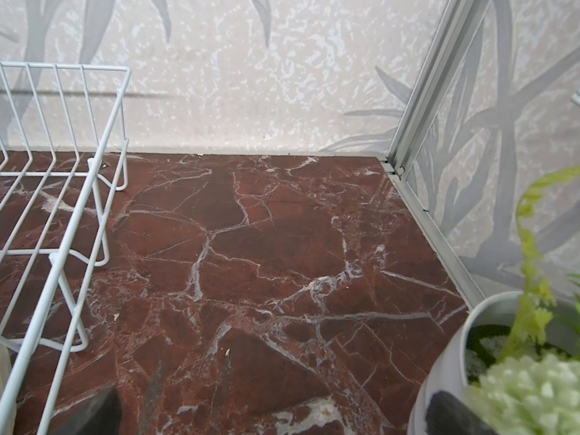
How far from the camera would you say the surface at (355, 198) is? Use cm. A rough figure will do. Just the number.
43
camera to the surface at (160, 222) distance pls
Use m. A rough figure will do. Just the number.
0.34
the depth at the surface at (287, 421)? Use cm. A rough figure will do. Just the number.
23
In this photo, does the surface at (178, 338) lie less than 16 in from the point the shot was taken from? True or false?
true
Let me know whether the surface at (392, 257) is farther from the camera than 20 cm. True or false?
true
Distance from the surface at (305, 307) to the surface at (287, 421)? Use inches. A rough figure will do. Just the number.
4
